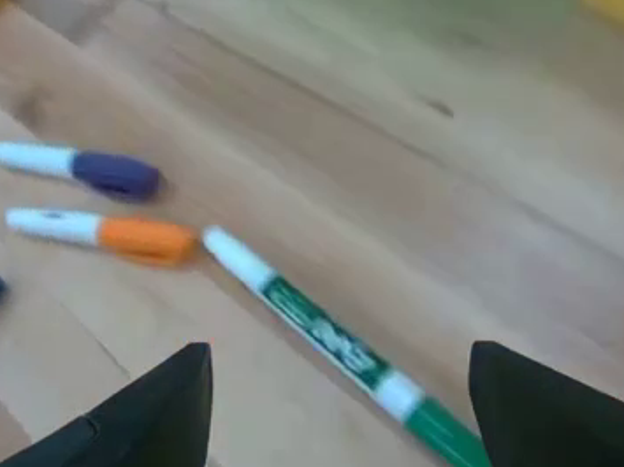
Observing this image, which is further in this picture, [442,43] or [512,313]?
[442,43]

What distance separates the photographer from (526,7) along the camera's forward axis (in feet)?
0.653

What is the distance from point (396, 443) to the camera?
0.166 m

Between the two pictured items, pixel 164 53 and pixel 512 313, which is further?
pixel 164 53

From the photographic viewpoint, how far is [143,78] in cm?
24.1

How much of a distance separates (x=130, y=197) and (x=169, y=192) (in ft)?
0.055

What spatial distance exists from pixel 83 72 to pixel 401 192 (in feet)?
0.511

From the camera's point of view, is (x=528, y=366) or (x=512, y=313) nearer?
(x=528, y=366)

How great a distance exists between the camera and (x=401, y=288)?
0.593 feet

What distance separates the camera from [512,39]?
19.7cm

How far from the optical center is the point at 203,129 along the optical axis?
0.223 m

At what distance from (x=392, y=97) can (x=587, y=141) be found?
6.4cm

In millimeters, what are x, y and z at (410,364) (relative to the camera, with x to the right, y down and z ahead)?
(30, 40, 172)

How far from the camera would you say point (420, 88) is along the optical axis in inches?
7.91

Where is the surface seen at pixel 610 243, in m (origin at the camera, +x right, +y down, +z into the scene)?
(0.086, 0.003, 0.167)

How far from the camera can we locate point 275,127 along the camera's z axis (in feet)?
0.701

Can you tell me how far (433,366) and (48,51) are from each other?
0.730ft

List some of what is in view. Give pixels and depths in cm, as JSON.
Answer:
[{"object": "orange-capped marker", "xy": [102, 232], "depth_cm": 20.8}, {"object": "green marker", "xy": [348, 357], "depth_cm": 16.9}]
